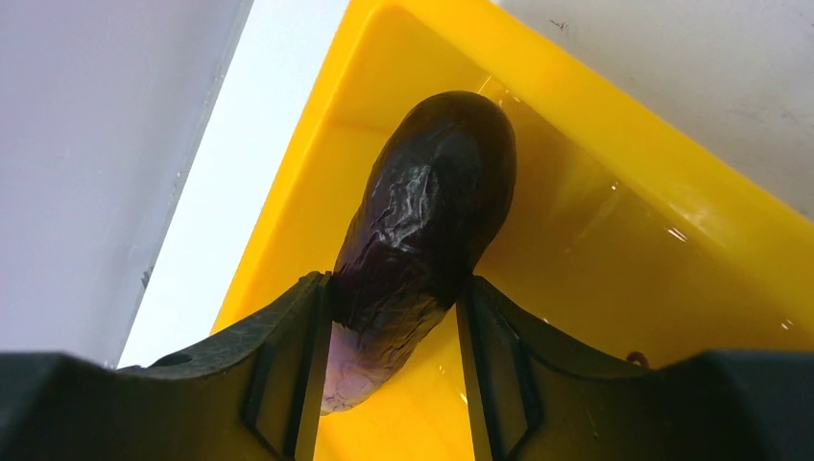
Prompt: Looking at the picture, what's the actual width of the eggplant?
Response: about 3.9 cm

Prompt: Let me know the depth of the eggplant.
Response: about 11.1 cm

